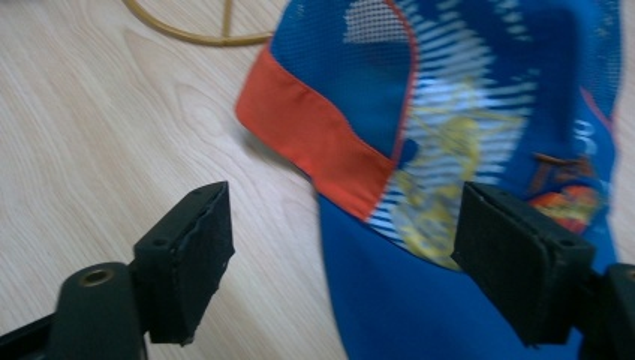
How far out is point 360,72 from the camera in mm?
146

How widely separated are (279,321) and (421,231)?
0.079 meters

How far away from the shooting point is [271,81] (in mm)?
154

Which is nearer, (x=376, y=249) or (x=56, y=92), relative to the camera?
(x=376, y=249)

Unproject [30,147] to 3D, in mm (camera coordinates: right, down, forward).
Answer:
(-150, -17, 169)

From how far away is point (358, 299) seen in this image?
0.153m

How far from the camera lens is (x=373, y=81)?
14.6 centimetres

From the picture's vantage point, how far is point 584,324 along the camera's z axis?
0.062 meters

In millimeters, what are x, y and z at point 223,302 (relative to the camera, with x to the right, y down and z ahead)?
(-42, 56, 148)

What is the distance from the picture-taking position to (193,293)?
0.070 m

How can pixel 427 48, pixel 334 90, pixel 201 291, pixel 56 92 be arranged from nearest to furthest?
pixel 201 291
pixel 427 48
pixel 334 90
pixel 56 92

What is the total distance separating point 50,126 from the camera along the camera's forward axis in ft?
0.573

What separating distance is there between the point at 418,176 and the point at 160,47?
0.573 ft

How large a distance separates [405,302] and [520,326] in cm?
8.7

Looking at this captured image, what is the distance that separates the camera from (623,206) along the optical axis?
0.632ft

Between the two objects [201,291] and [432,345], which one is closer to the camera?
[201,291]

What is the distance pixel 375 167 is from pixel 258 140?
0.224 feet
